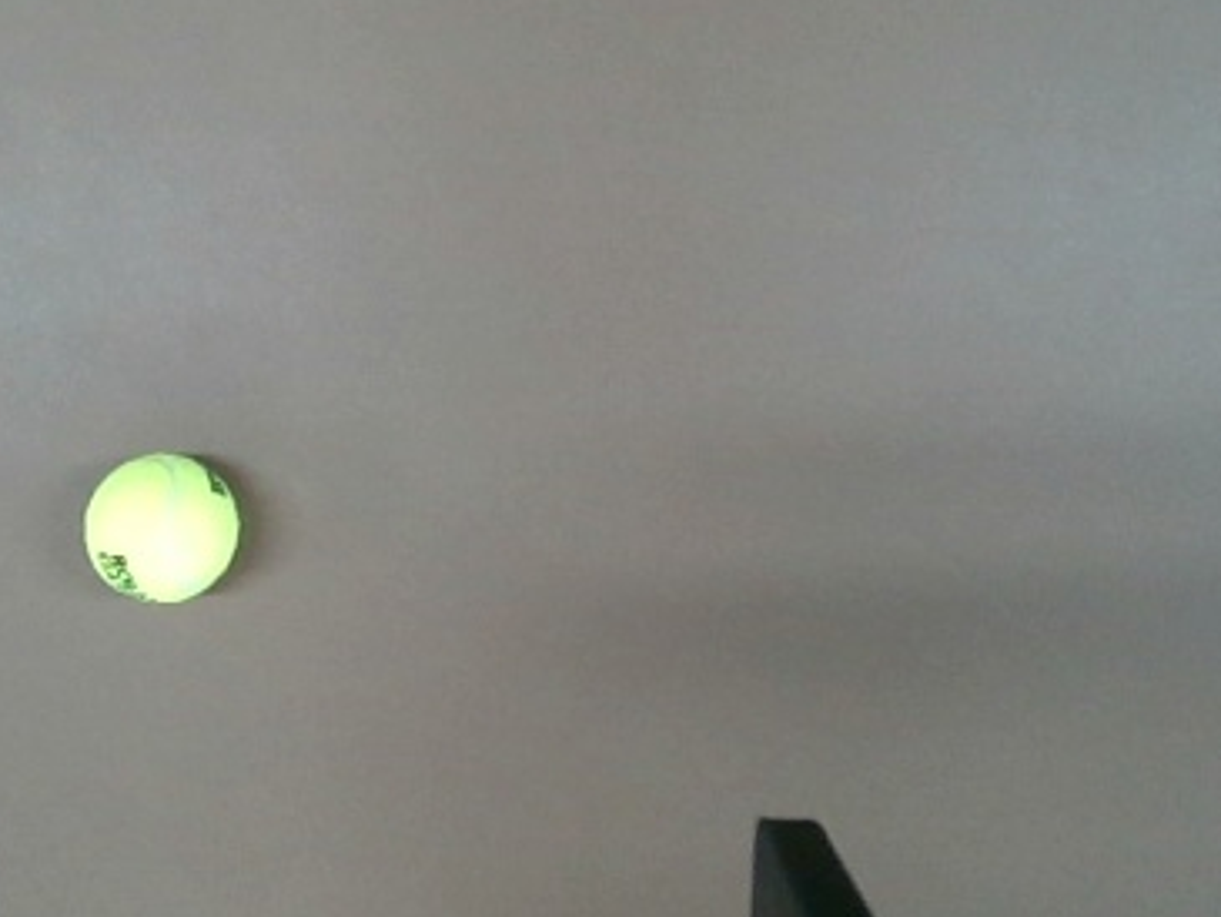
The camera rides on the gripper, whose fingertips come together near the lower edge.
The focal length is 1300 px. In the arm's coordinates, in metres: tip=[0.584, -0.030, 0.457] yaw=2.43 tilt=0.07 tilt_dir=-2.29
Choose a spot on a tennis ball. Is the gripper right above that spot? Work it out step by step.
Tennis ball: pixel (162, 520)
Going straight down, the gripper lands at: (433, 516)
Gap right in the image ≈ -0.118 m
Gap up in the image ≈ 0.007 m
Image right, in the arm's axes = (cos(yaw), sin(yaw)) = (cos(2.43), sin(2.43)) = (-0.757, 0.653)
Image up, in the arm's axes = (-sin(yaw), cos(yaw)) = (-0.653, -0.757)
Move = gap right × image right + gap up × image up = -0.118 × (-0.757, 0.653) + 0.007 × (-0.653, -0.757) = (0.085, -0.082) m
Goal = tip + move = (0.584, -0.030) + (0.085, -0.082) = (0.669, -0.112) m
Length of the move = √(0.085² + (-0.082)²) = 0.118 m
Lined up (within 0.02 m)? 0.118 ≥ 0.02, so no
